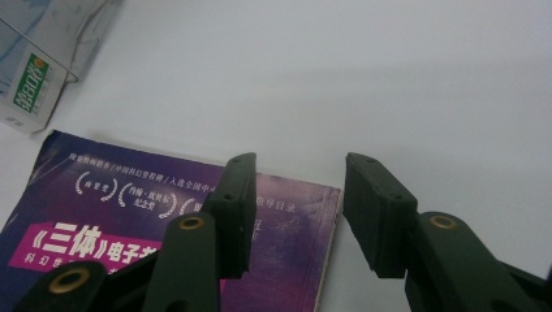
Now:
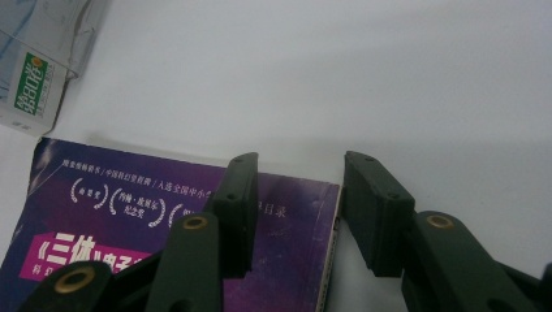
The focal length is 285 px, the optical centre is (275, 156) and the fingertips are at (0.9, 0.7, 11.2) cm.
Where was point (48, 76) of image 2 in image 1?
[48, 77]
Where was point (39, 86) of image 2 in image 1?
[38, 86]
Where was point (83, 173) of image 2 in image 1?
[91, 167]
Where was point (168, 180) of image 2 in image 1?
[180, 176]
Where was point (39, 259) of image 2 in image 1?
[34, 247]
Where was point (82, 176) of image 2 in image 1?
[90, 170]
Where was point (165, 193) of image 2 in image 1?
[178, 188]
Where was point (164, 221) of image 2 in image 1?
[175, 213]
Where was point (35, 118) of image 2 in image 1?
[30, 116]
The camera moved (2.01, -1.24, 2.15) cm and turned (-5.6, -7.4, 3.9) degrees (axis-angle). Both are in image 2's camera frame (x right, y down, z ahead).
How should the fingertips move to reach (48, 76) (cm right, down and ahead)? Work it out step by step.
In image 1: (48, 77)
Lens distortion: small
Corrected for the turn = (48, 77) rotated by (5.6, 7.4, -3.9) degrees = (92, 68)
Shift in x = 92 − 48 = 44 px
Pixels from centre = 92 − 275 = -183 px
Depth = (focal length × move right − pixels from centre × move ahead) / shift = (285 × 2.01 − (-183) × 2.15) / 44 = (572.85 − (-393.45)) / 44 = 966.3 / 44 = 22.0 cm
Right of the camera ≈ -17.8 cm
Down from the camera ≈ -6.3 cm
Offset = (right, down, depth) − fingertips = (-17.8, -6.3, 22.0) − (0.9, 0.7, 11.2) = (-18.7, -7.0, 10.8) cm
Would the fingertips close on that exact spot? no
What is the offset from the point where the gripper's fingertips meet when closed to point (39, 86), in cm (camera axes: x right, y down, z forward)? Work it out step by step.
In image 1: (38, 86)
Lens distortion: small
Corrected for the turn = (38, 86) rotated by (5.6, 7.4, -3.9) degrees = (85, 78)
Shift in x = 85 − 39 = 46 px
Pixels from centre = 85 − 275 = -190 px
Depth = (focal length × move right − pixels from centre × move ahead) / shift = (285 × 2.01 − (-190) × 2.15) / 46 = (572.85 − (-408.5)) / 46 = 981.35 / 46 = 21.3 cm
Right of the camera ≈ -17.9 cm
Down from the camera ≈ -5.3 cm
Offset = (right, down, depth) − fingertips = (-17.9, -5.3, 21.3) − (0.9, 0.7, 11.2) = (-18.8, -6.0, 10.1) cm
Would the fingertips close on that exact spot? no
